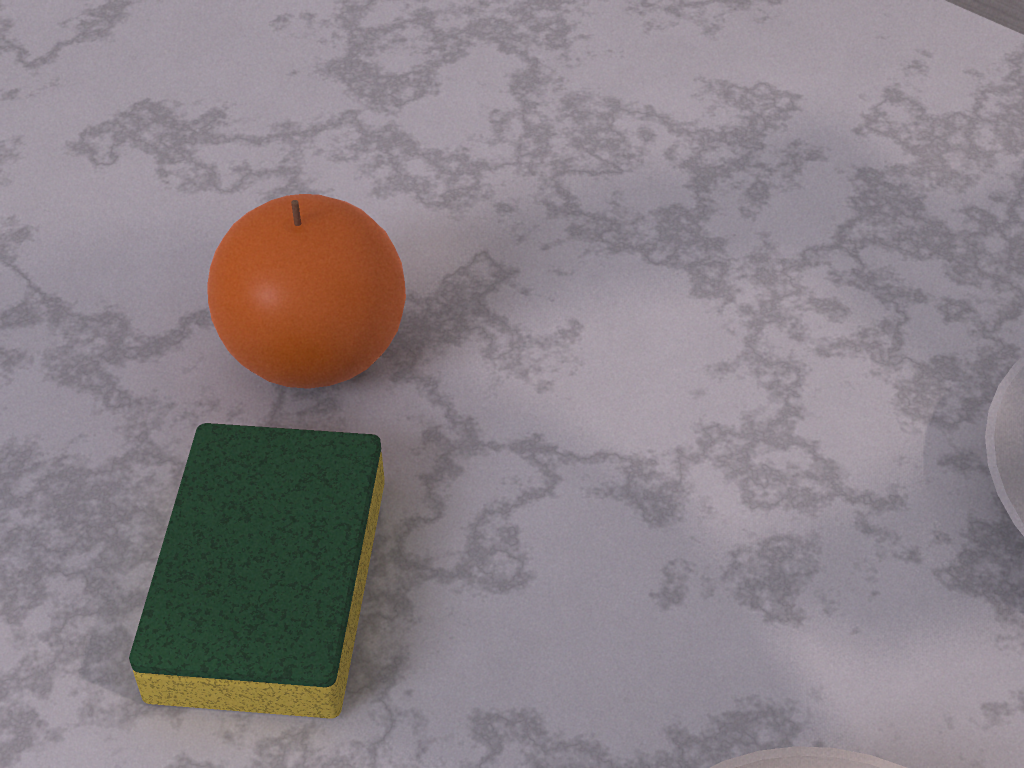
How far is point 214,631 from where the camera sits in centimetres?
52.0

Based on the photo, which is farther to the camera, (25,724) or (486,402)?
(486,402)

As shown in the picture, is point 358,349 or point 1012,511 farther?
point 358,349

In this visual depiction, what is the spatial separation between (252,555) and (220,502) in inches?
1.01

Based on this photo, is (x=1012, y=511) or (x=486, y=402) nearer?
(x=1012, y=511)

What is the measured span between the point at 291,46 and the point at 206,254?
14.2cm

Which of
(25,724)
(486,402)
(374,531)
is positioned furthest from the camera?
(486,402)

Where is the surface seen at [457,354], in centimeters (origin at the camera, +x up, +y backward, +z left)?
(1.1, -63.5, 2.1)

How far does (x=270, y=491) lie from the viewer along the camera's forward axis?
558 millimetres

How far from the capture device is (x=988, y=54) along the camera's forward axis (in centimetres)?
76.0

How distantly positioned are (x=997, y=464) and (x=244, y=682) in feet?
0.860

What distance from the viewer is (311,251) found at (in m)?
0.579

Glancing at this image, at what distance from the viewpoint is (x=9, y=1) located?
794 mm

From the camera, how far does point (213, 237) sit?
68.1 centimetres

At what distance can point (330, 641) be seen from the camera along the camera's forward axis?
517 mm

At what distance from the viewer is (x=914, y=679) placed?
53.6cm

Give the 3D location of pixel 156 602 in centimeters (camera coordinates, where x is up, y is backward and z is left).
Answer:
(-7.0, -52.8, 11.3)

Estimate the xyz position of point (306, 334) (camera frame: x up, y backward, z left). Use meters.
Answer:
(0.017, -0.579, 0.072)

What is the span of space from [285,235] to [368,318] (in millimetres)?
41

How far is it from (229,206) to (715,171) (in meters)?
0.206

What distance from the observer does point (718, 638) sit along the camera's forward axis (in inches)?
21.53

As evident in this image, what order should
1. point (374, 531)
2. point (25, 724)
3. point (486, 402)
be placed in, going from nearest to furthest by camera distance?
point (25, 724) → point (374, 531) → point (486, 402)

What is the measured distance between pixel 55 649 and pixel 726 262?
30.0 centimetres
